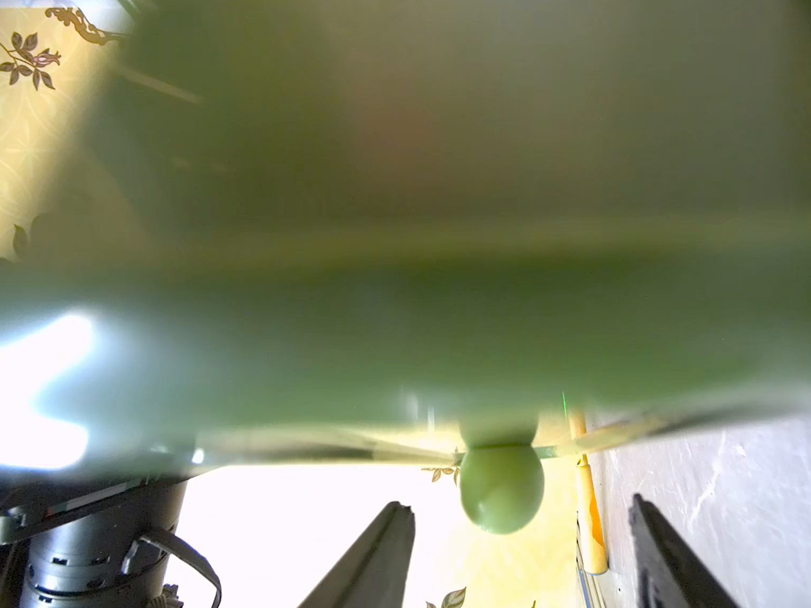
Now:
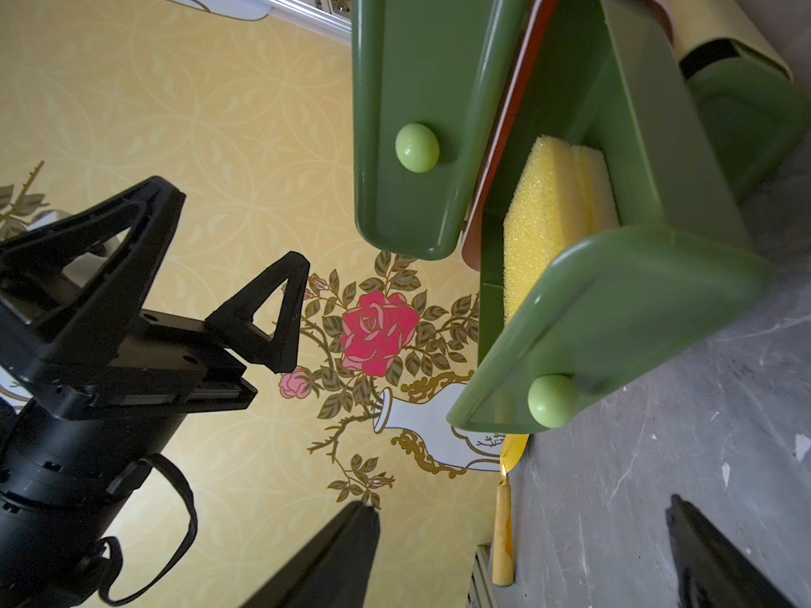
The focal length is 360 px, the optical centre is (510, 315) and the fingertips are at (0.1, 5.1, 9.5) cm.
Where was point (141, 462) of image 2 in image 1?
[141, 541]
